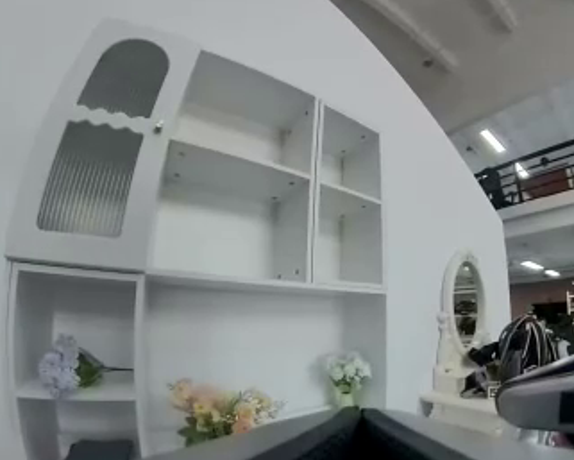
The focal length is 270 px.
Q1. What's the distance from my viewpoint to pixel (278,210) in centimetres? Format: JSON
A1. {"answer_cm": 99.9}

Q2. Tell me if pixel (240,140) is beyond 43 centimeters from the camera. Format: JSON
A2. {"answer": true}

Q3. Give me the range from the camera to pixel (465,97). I need it in centimetres. Format: JSON
A3. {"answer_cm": 394.2}

Q4. Compare the depth of pixel (419,149) and pixel (381,271). Which is farther? Format: JSON
A4. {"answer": "pixel (419,149)"}

Q5. Judging from the image, how far is pixel (465,97) from pixel (331,201) in centimetres? Format: JSON
A5. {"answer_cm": 474.8}

Q6. Between pixel (472,255) and pixel (381,271), what's the distance in centimetres? Format: JSON
A6. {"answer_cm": 109.6}

